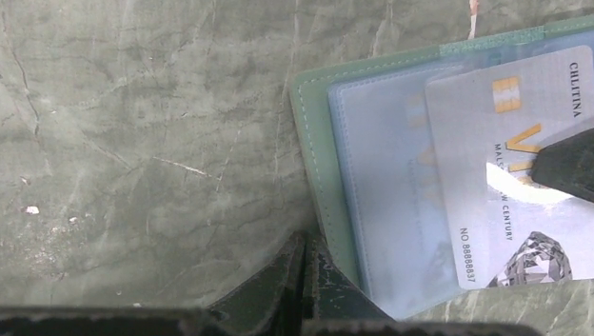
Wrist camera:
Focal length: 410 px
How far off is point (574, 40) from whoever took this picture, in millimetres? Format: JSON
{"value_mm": 161}
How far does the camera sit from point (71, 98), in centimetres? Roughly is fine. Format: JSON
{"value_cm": 12}
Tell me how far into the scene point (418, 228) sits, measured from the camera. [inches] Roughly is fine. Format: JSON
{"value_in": 6}
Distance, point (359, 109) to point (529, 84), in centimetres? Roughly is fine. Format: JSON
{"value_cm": 6}
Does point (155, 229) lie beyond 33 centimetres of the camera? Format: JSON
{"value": false}
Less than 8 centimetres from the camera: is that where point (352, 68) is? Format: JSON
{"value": false}
